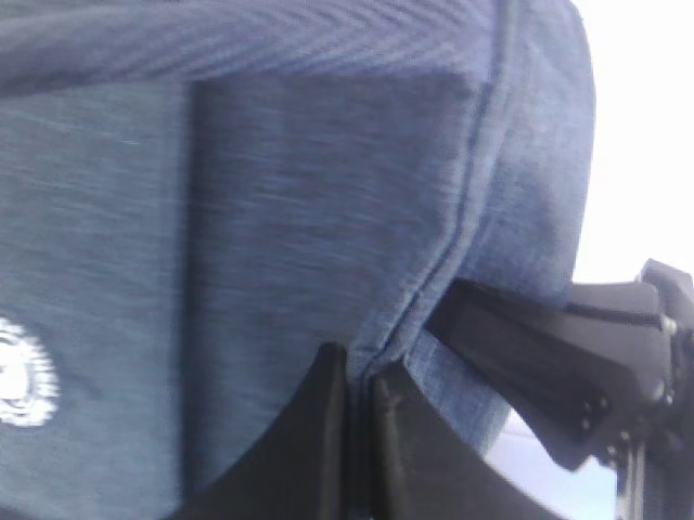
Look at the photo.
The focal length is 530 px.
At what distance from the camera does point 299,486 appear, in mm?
71 millimetres.
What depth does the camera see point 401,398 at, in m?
0.097 metres.
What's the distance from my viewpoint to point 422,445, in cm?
8.2 centimetres.
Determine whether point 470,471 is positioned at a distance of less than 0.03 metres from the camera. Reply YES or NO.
NO.
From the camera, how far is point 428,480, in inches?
3.0 inches.
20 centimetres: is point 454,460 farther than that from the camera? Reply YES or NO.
NO.
